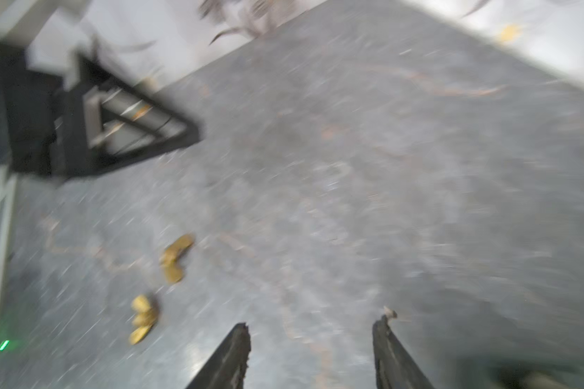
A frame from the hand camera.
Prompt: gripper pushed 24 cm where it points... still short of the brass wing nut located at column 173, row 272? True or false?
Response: false

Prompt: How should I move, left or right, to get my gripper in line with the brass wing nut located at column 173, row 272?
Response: left

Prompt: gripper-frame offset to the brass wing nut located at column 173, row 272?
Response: 13.9 cm left, 8.4 cm down and 13.2 cm forward

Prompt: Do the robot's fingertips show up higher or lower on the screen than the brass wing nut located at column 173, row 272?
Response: lower

